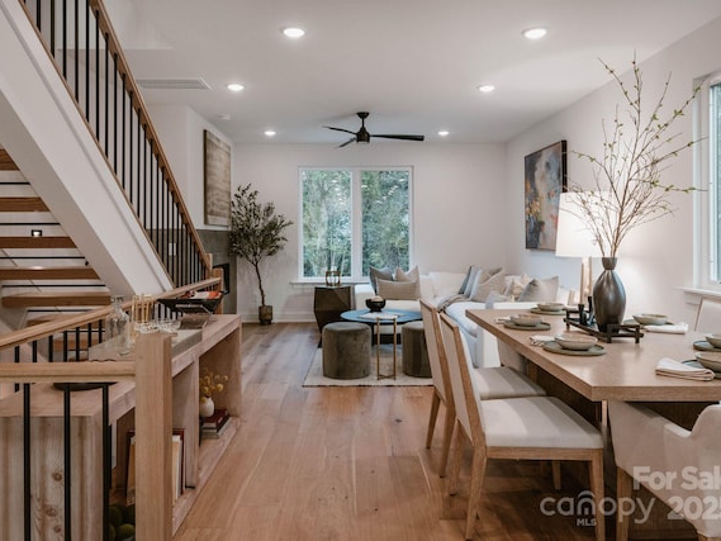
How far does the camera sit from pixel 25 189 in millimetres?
3674

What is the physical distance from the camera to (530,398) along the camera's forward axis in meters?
2.47

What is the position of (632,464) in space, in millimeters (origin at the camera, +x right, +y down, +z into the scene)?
(933, 664, 1885)

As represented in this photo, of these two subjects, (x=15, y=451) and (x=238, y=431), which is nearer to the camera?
(x=15, y=451)

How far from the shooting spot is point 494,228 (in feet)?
27.0

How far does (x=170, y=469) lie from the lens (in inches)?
58.7

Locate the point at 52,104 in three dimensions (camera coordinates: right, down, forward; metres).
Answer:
(-1.36, -0.73, 2.43)

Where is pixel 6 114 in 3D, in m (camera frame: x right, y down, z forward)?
(-1.41, -0.62, 2.18)

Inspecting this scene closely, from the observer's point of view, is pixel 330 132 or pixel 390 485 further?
pixel 330 132

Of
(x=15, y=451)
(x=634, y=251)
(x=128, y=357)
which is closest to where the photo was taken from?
(x=15, y=451)

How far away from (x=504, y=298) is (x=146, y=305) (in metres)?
3.40

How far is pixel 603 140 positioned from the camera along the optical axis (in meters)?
5.03

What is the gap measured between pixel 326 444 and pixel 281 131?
192 inches

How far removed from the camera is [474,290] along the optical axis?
6735 millimetres

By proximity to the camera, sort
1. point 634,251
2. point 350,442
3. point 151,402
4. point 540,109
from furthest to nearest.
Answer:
point 540,109 > point 634,251 > point 350,442 > point 151,402

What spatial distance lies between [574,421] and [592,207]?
2.77 metres

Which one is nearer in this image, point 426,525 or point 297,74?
point 426,525

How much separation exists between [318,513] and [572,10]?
3.27m

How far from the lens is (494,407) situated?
2326 millimetres

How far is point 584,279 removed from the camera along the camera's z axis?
182 inches

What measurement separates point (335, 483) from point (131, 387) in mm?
1203

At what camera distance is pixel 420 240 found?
26.9ft

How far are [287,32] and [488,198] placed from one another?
5.08m
